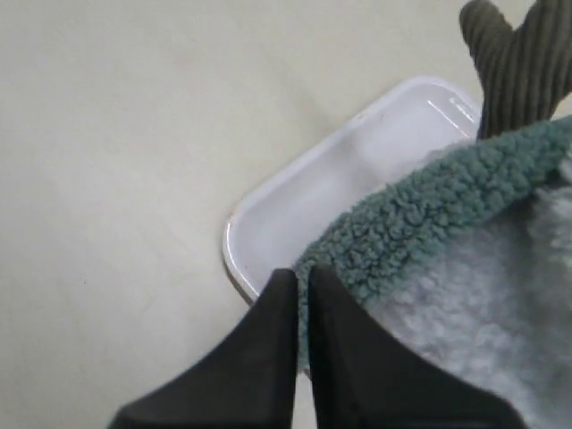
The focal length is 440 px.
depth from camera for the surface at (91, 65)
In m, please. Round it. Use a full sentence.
The distance from the camera to the surface at (91, 65) is 0.26 m.
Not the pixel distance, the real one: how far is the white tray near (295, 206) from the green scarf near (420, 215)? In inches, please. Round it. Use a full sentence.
The Euclidean distance from the white tray near (295, 206) to the green scarf near (420, 215) measures 5 in.
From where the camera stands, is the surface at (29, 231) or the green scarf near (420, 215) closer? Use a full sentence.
Of the surface at (29, 231) and the green scarf near (420, 215), the lower depth value goes to the green scarf near (420, 215).
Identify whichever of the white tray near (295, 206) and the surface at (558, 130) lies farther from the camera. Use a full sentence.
Of the white tray near (295, 206) and the surface at (558, 130), the more remote from the camera is the white tray near (295, 206).
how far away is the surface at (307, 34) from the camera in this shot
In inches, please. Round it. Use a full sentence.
The surface at (307, 34) appears at a camera distance of 12 in.
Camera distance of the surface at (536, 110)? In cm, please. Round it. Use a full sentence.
Relative to the camera, the surface at (536, 110) sits at a depth of 14 cm.
